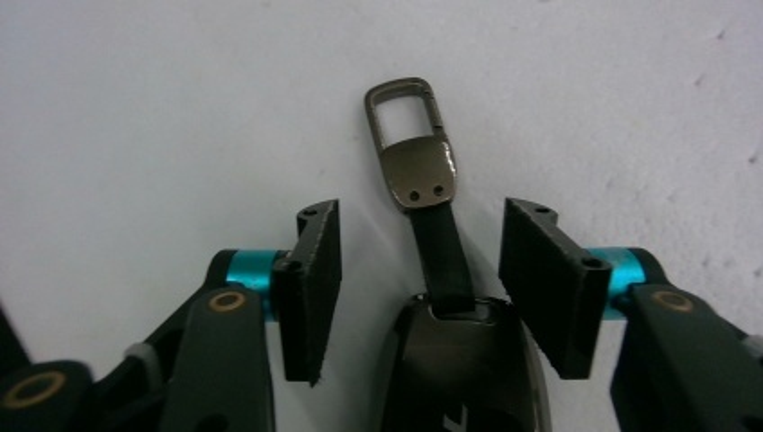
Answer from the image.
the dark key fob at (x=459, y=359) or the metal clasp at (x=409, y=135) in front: dark key fob
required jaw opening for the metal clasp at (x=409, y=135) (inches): 0.8
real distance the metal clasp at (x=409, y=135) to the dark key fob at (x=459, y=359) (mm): 65
